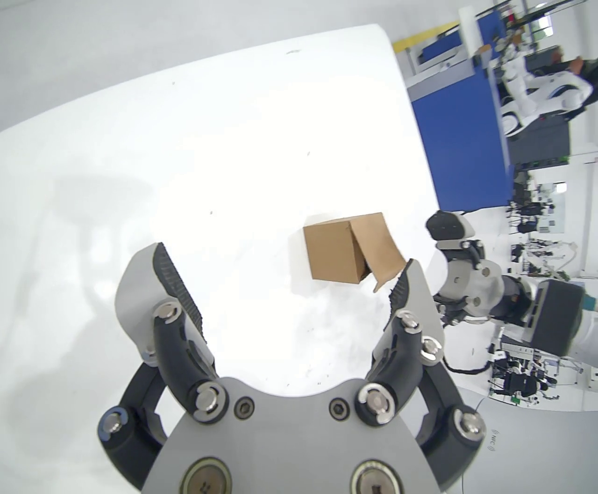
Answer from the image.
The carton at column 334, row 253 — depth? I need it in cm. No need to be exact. 29
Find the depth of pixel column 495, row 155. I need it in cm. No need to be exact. 90
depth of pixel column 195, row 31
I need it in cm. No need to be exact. 87
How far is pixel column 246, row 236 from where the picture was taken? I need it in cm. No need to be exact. 27
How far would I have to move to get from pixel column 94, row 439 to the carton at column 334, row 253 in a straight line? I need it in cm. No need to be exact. 30
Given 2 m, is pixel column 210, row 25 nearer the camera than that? Yes.
